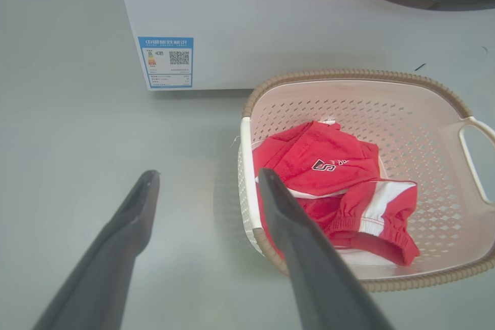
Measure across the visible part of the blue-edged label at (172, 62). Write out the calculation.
Real size ≈ 6.7 cm
Opposite edges: (144, 62), (192, 62)
Apparent size = 192 - 144 = 48 px
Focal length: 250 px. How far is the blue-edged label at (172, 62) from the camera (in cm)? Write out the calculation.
Depth = focal length * real size / apparent size = 250 * 6.7 / 48 = 34.9 cm
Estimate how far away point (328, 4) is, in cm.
26.2
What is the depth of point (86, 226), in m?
0.36
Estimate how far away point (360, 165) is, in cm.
34.0
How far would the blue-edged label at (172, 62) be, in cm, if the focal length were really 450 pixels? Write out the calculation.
Depth = focal length * real size / apparent size = 450 * 6.7 / 48 = 62.8 cm
